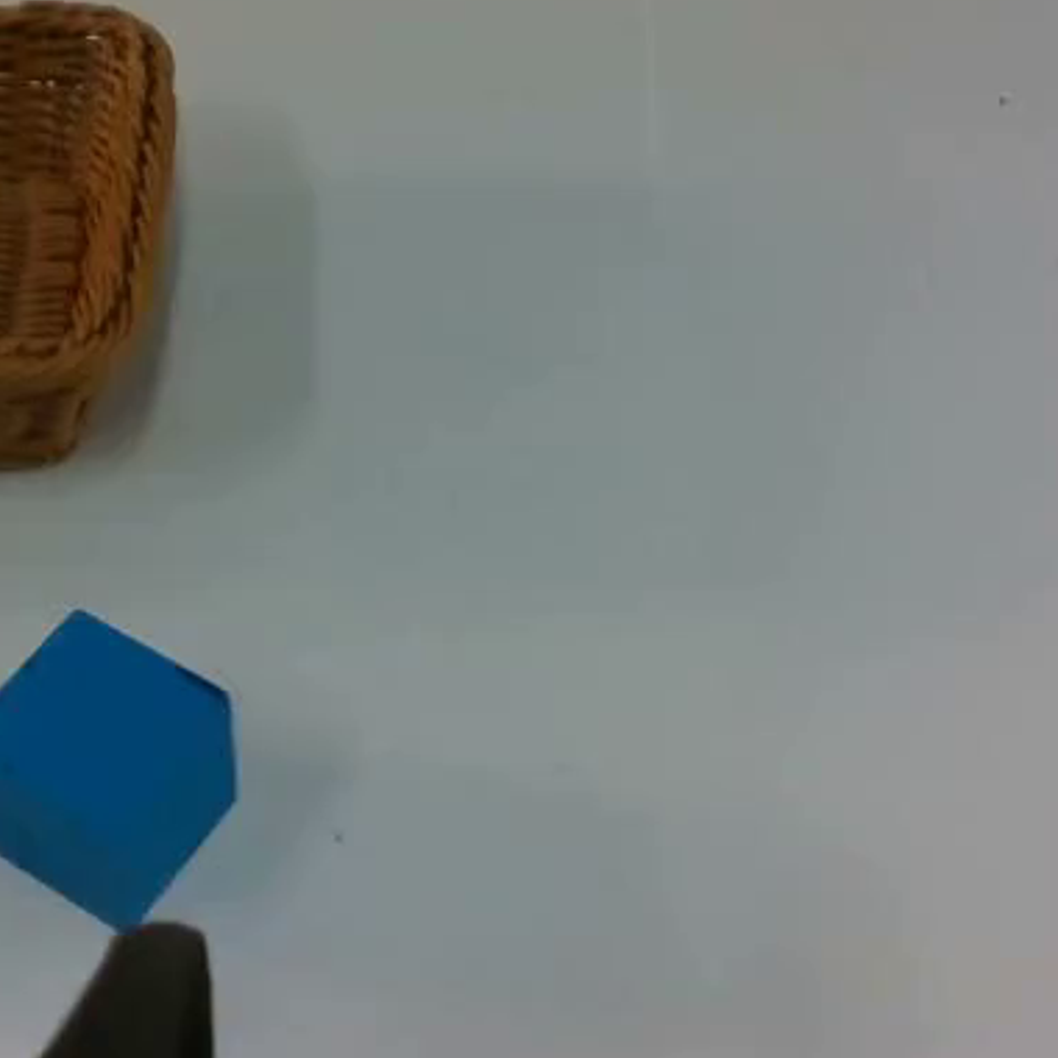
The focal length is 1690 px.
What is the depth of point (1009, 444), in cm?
53.0
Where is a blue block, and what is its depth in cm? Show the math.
Location: (98, 764)
Opposite edges: (20, 865), (174, 667)
Size in pixels = sqrt((174 - 20)**2 + (865 - 667)**2) = 251 px
Actual size ~ 6.5 cm
Depth = focal length * actual size / size in pixels = 1690 * 6.5 / 251 = 43.8 cm
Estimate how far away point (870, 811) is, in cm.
44.7
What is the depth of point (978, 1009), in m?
0.41
